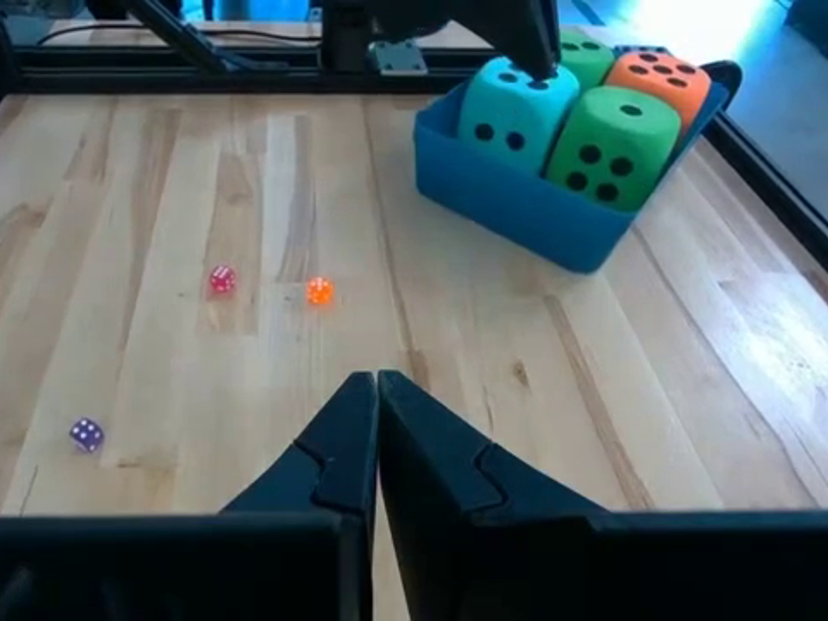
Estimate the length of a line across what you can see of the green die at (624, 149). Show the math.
True span ≈ 7.9 cm
Edges: (565, 122), (663, 167)
Span in the image = √((663 - 565)² + (167 - 122)²) = 108 px
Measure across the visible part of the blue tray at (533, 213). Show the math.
True span ≈ 18.5 cm
Edges: (415, 117), (604, 259)
Span in the image = √((604 - 415)² + (259 - 117)²) = 236 px
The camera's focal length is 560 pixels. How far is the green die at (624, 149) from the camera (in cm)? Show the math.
Depth = focal length · true span / span in the image = 560 · 7.9 / 108 = 41.0 cm
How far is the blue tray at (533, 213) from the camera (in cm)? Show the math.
Depth = focal length · true span / span in the image = 560 · 18.5 / 236 = 43.9 cm
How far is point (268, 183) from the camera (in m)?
0.495
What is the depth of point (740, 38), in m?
2.956
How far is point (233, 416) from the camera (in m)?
0.339
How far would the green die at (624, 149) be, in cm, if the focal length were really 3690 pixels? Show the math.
Depth = focal length · true span / span in the image = 3690 · 7.9 / 108 = 269.9 cm
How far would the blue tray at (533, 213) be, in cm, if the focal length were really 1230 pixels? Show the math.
Depth = focal length · true span / span in the image = 1230 · 18.5 / 236 = 96.4 cm
